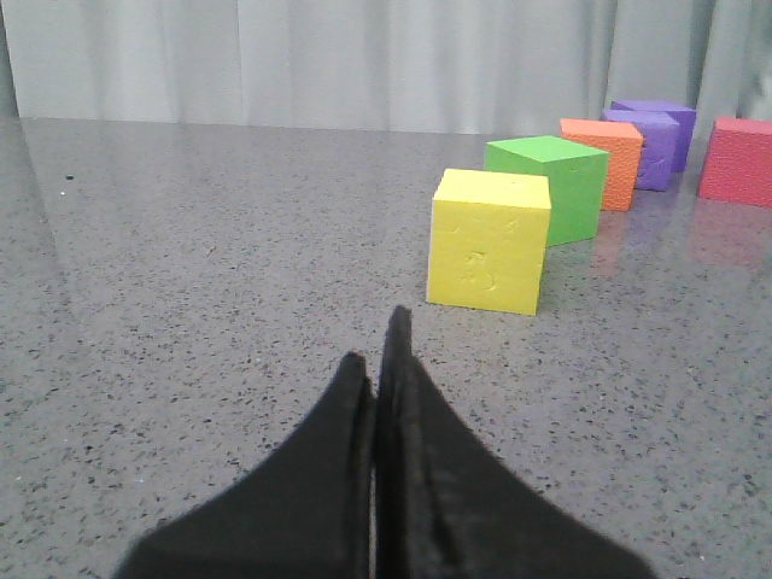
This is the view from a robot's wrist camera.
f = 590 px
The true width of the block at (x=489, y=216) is 5.8 cm.
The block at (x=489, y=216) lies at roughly 30.3 cm from the camera.
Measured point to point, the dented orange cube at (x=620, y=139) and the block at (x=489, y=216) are 21.3 cm apart.
